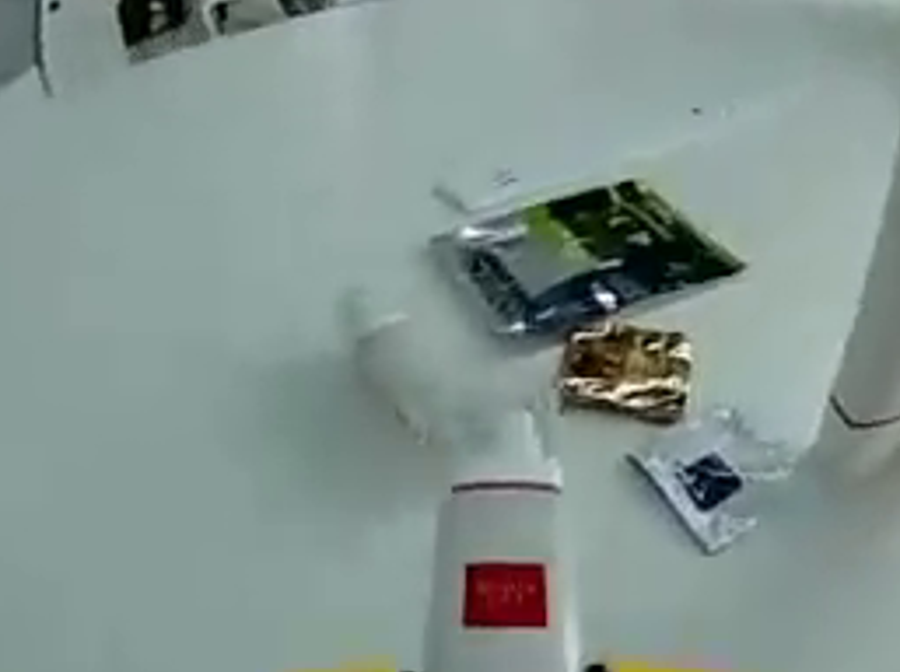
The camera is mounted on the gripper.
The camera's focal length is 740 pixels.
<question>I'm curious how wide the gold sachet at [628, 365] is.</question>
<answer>roughly 6.5 cm</answer>
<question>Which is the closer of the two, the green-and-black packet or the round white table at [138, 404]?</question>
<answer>the round white table</answer>
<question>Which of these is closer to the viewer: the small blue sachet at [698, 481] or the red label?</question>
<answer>the red label</answer>
